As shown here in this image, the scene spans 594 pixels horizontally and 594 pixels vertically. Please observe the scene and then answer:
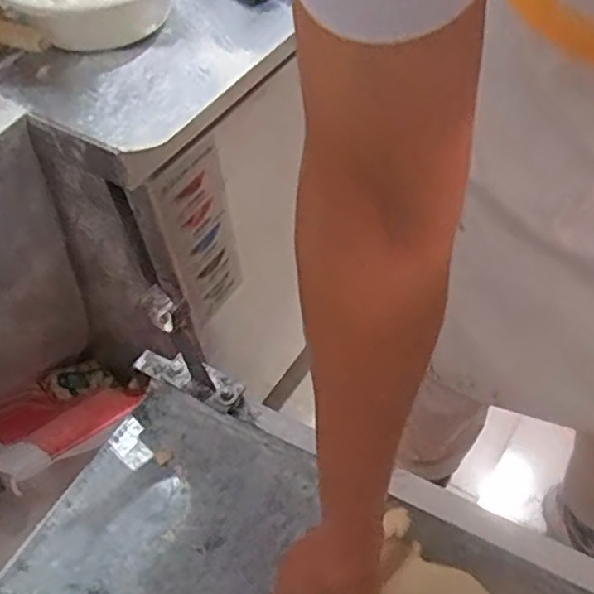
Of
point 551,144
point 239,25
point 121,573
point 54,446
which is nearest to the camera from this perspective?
point 551,144

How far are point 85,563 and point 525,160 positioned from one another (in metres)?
0.583

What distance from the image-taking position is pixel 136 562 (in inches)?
26.04

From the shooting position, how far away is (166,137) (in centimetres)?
64.2

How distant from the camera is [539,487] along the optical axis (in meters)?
1.231

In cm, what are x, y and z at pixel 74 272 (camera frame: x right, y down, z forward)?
(-31.9, -3.2, 94.1)

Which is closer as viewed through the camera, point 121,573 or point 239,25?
point 121,573

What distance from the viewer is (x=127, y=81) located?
0.707m

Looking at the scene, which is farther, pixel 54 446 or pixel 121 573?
pixel 54 446

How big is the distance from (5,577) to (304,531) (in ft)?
1.020

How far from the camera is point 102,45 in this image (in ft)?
2.421

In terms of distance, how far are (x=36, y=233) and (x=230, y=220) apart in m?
0.240

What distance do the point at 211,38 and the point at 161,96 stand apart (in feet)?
0.379

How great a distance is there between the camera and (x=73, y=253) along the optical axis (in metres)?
0.897

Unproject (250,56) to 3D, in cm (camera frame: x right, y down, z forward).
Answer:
(-4.9, -25.6, 71.3)

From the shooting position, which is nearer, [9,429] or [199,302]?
[199,302]

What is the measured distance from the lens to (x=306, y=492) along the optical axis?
0.692 metres

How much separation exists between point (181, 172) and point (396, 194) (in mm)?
444

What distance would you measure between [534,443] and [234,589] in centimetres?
84.6

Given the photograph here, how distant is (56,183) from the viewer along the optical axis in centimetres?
77.5

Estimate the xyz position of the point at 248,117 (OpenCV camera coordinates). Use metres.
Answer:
(-0.057, -0.217, 0.804)

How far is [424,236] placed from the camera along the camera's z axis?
358 mm

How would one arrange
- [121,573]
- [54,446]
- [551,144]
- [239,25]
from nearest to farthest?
[551,144] < [121,573] < [239,25] < [54,446]
